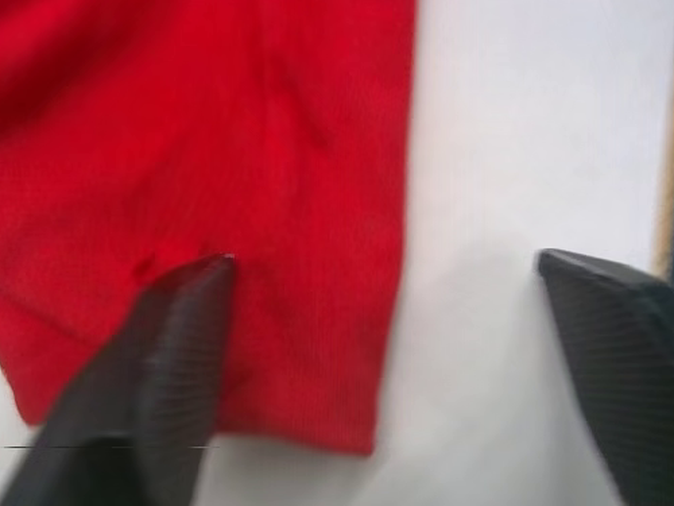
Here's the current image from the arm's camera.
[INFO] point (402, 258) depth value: 10.5 cm
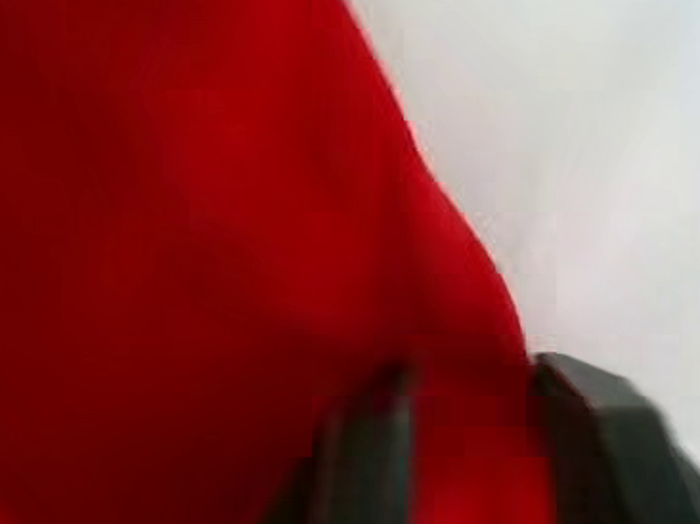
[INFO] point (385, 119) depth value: 9.3 cm
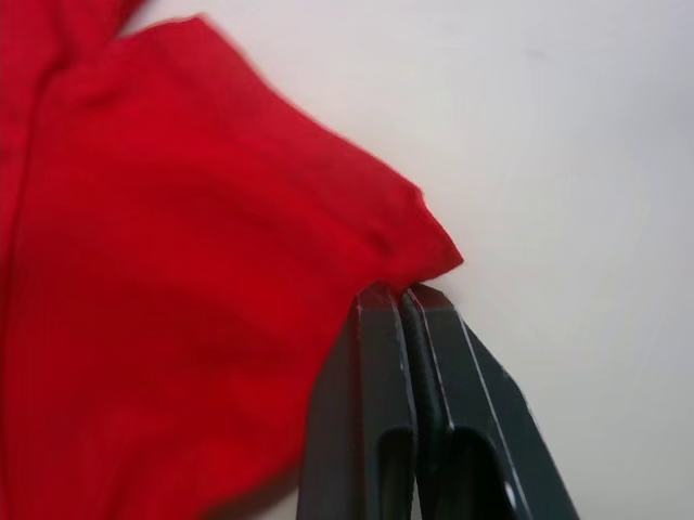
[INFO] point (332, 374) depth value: 6.7 cm
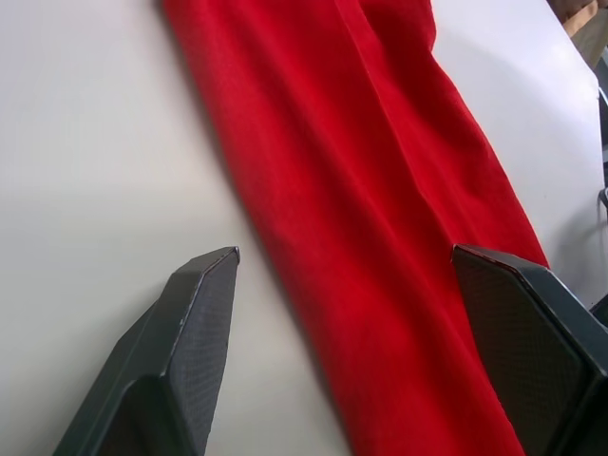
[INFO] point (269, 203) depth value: 11.1 cm
